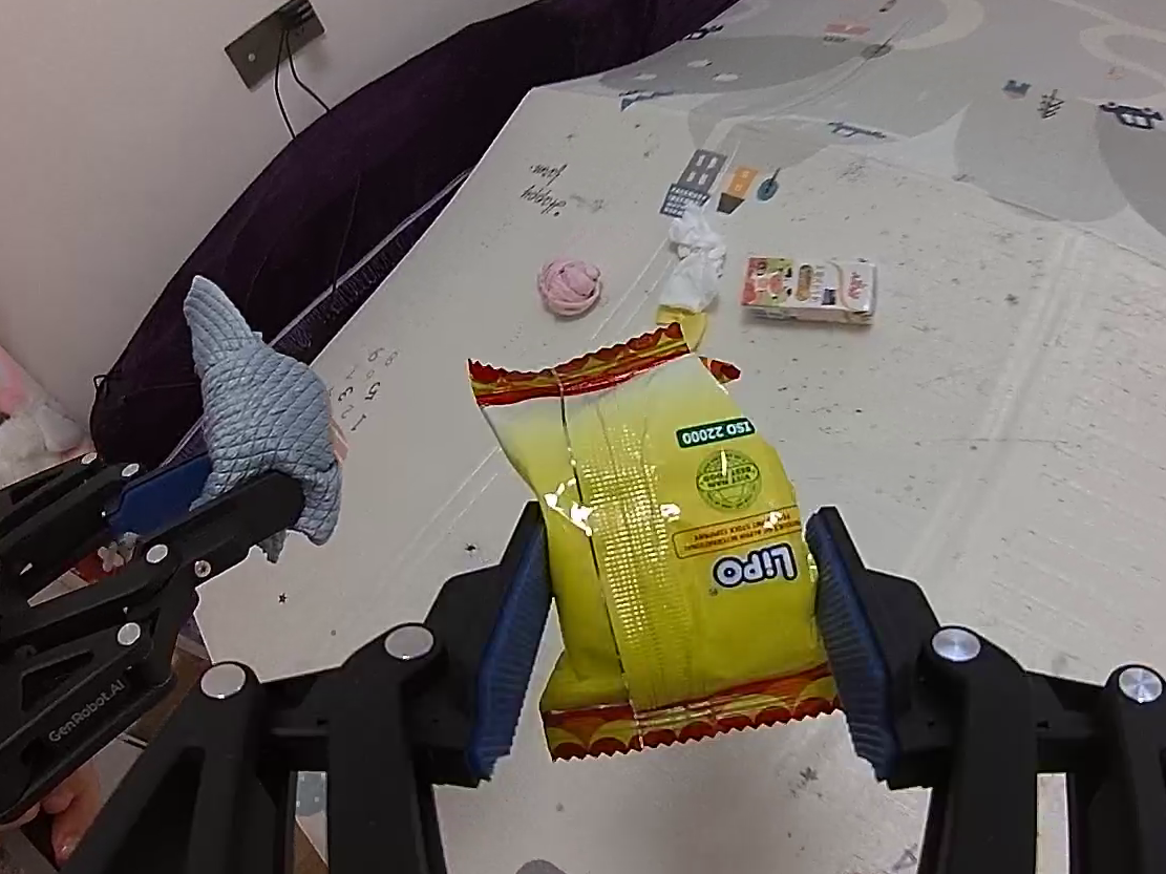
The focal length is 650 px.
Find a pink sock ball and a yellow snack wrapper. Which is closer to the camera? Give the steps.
Pink sock ball: pixel (572, 286), depth ≈ 67.4 cm
Yellow snack wrapper: pixel (673, 524), depth ≈ 10.8 cm
Compare the depths: 10.8 < 67.4
Closer to the camera: yellow snack wrapper
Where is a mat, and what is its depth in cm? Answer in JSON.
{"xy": [1052, 472], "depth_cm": 46.5}
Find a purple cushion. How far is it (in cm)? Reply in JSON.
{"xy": [472, 108], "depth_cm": 90.9}
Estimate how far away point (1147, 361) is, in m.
0.490
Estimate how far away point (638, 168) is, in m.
0.845
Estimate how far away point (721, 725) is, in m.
0.106
